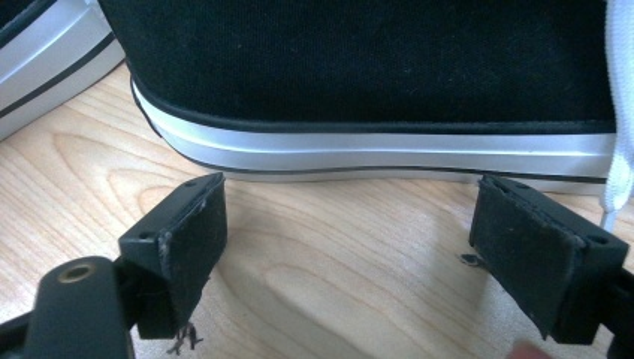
**What's the range from the camera to the spot at pixel (571, 139)?**
It's roughly 8.8 centimeters from the lens.

**Which lies at a shorter distance from the camera: the spot at pixel (331, 208) or the spot at pixel (534, 89)?**
That's the spot at pixel (534, 89).

**depth of the spot at pixel (54, 210)**
About 10.8 centimeters.

**Checking: how far is the spot at pixel (364, 126) from my camera right now?**
Depth: 8.9 centimeters.

**Can you tell me which is farther away, the spot at pixel (278, 313) or the spot at pixel (60, 133)?**
I think the spot at pixel (60, 133).

**Let me check the distance from the spot at pixel (54, 210) to the spot at pixel (364, 126).**
10.6 centimeters or so.

